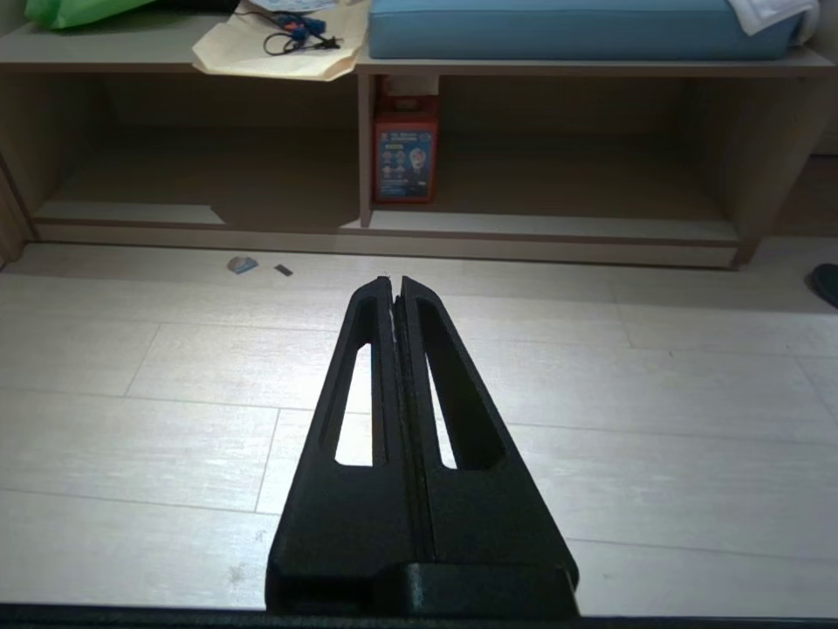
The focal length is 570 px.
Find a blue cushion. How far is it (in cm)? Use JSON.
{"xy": [422, 29], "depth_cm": 98.3}
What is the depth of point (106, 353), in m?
1.090
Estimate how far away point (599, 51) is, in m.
0.982
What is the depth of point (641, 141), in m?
1.474
